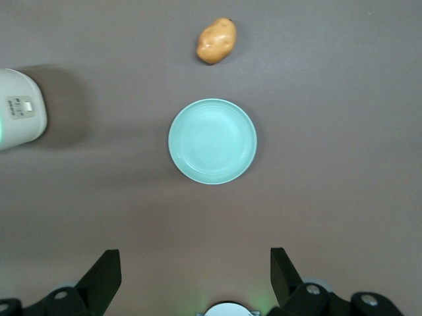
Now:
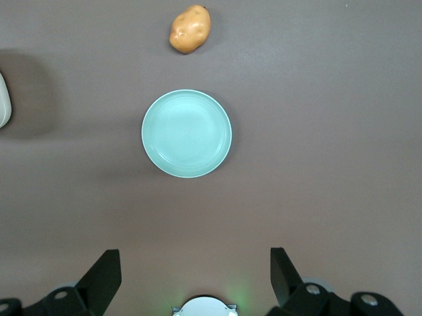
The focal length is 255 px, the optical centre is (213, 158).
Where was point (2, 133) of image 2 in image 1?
[38, 143]
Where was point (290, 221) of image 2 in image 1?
[314, 227]
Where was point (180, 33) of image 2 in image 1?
[207, 45]
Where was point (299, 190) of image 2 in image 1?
[323, 196]
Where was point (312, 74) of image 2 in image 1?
[336, 81]
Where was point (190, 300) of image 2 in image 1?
[213, 306]
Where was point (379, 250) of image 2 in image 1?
[406, 257]
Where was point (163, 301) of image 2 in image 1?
[187, 307]
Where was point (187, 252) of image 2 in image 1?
[211, 258]
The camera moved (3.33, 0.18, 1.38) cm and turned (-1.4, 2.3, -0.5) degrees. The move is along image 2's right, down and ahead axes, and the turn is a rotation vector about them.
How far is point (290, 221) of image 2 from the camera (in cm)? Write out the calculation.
Match in image 1: (314, 227)
Lens distortion: small
Without the rotation = (314, 227) rotated by (1.4, -2.3, 0.5) degrees = (301, 220)
Disparity in x = 301 − 290 = 11 px
Pixels from centre = 301 − 213 = 88 px
Depth = (focal length × move right − pixels from centre × move ahead) ÷ disparity = (255 × 3.33 − 88 × 1.38) ÷ 11 = (849.15 − 121.44) ÷ 11 = 727.71 ÷ 11 = 66.2 cm
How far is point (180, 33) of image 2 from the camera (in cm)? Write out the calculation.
Match in image 1: (207, 45)
Lens distortion: small
Without the rotation = (207, 45) rotated by (1.4, -2.3, 0.5) degrees = (198, 37)
Disparity in x = 198 − 180 = 18 px
Pixels from centre = 198 − 213 = -15 px
Depth = (focal length × move right − pixels from centre × move ahead) ÷ disparity = (255 × 3.33 − (-15) × 1.38) ÷ 18 = (849.15 − (-20.7)) ÷ 18 = 869.85 ÷ 18 = 48.3 cm
